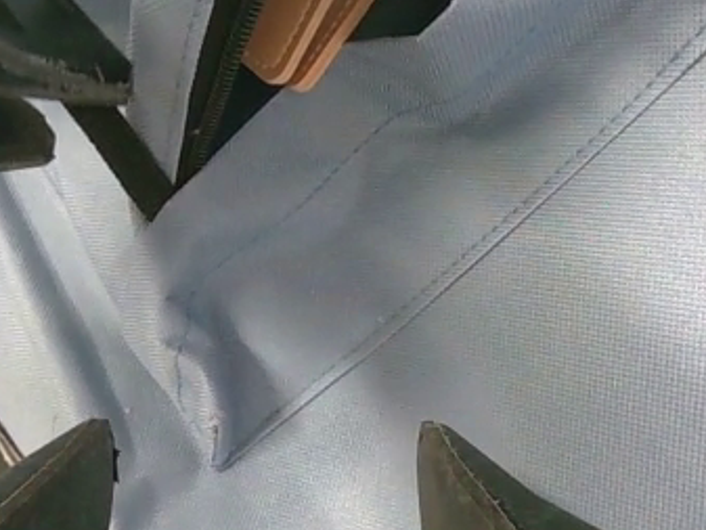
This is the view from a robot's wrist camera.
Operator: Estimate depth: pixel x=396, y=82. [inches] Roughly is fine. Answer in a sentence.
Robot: The depth is 8 inches.
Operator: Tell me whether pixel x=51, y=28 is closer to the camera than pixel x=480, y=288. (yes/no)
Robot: Yes
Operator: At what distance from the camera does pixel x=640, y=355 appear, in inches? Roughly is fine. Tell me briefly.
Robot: 7 inches.
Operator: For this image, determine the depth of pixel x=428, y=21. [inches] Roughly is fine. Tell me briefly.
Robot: Around 8 inches.
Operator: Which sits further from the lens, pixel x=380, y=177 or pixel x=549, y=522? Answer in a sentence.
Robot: My answer is pixel x=380, y=177.
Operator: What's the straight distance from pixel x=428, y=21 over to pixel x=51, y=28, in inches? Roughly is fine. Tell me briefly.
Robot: Around 3 inches, point to point.
